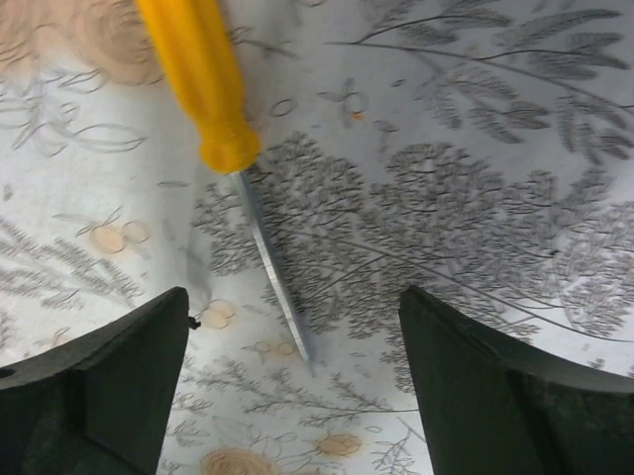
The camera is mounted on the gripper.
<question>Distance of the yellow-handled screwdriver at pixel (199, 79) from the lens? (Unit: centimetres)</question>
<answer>10.6</answer>
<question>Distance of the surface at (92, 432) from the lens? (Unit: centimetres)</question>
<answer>7.7</answer>
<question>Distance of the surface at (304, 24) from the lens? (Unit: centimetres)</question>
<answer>10.9</answer>
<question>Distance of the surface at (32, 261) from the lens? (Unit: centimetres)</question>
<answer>14.8</answer>
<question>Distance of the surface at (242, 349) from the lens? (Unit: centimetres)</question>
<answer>17.0</answer>
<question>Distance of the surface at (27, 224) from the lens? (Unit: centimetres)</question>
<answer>14.0</answer>
